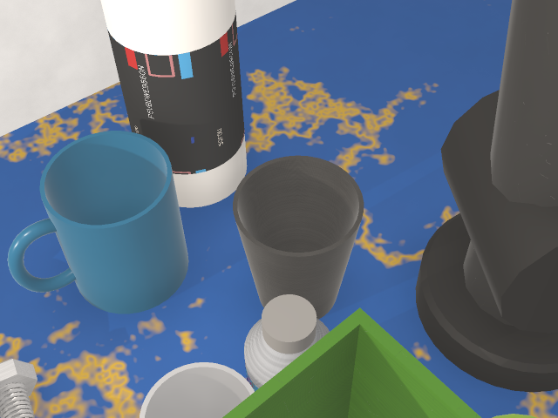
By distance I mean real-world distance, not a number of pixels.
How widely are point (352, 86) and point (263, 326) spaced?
34.6 cm

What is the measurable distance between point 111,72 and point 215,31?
38.1 cm

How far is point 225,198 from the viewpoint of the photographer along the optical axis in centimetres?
61.1

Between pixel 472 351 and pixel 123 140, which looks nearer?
pixel 472 351

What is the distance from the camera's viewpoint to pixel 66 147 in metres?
0.511

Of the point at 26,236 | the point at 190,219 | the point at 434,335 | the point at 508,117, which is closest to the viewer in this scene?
the point at 508,117

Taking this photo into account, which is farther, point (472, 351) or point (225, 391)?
point (472, 351)

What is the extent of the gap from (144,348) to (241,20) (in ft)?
1.662

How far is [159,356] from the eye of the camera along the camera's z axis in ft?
1.712

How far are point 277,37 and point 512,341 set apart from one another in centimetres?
39.1

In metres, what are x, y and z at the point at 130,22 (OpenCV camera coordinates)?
(-0.093, -0.117, 0.471)

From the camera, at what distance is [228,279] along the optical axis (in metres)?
0.562

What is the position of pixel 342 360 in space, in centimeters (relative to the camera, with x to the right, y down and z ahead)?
(3.0, 7.1, 35.4)

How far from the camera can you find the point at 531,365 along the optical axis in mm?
475

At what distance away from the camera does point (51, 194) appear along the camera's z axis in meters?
0.504

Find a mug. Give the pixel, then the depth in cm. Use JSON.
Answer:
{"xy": [105, 194], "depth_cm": 56.2}

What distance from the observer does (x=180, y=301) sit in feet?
1.804

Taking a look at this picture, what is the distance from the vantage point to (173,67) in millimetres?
494
